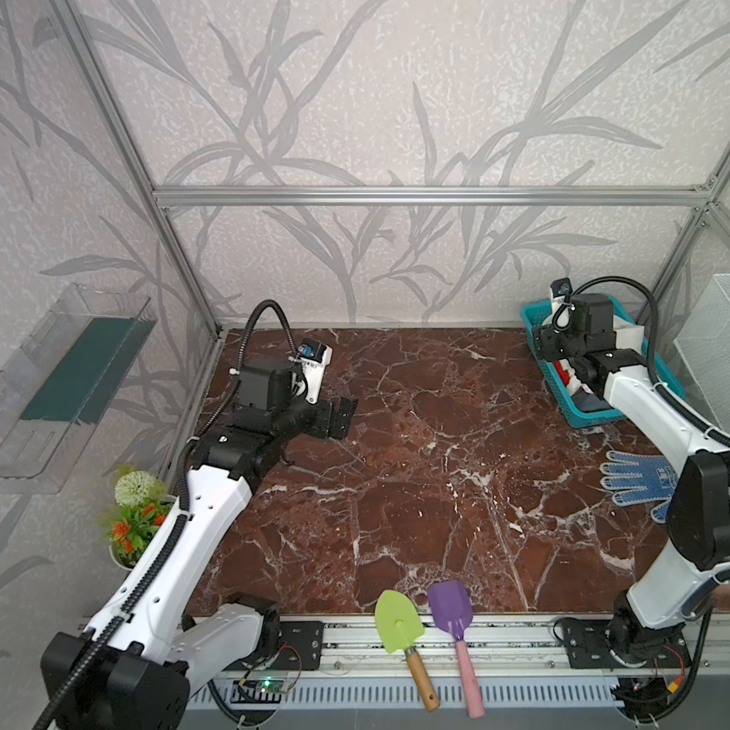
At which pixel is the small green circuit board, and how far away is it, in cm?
(261, 691), 72.1 cm
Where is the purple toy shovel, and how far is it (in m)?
(451, 601), 0.790 m
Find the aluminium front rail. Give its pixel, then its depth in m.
(394, 648), 0.750 m
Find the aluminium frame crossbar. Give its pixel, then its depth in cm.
(656, 196), 97.0 cm
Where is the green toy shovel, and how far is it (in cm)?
(399, 628), 76.3 cm
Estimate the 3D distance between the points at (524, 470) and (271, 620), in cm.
56.7
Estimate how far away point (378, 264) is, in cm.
113.9
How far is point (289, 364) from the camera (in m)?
0.594
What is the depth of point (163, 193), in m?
0.961
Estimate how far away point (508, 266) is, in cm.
114.6
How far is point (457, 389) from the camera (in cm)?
111.1
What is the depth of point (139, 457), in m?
0.946
